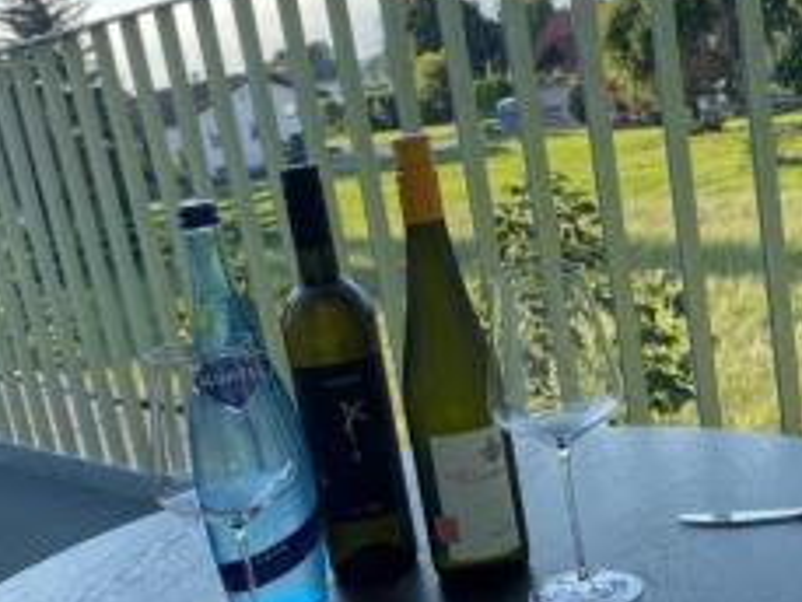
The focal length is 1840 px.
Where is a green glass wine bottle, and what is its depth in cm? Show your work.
Location: (453, 393)
Edges: (408, 134), (481, 575)
Apparent span = √((481 - 408)² + (575 - 134)²) = 447 px
True span ≈ 29.6 cm
Distance from the camera = focal length · true span / apparent span = 1840 · 29.6 / 447 = 121.8 cm
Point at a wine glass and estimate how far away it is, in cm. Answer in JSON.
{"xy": [229, 498], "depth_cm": 116.3}
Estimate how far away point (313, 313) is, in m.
1.222
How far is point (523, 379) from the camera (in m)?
1.188
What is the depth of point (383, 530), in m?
1.265
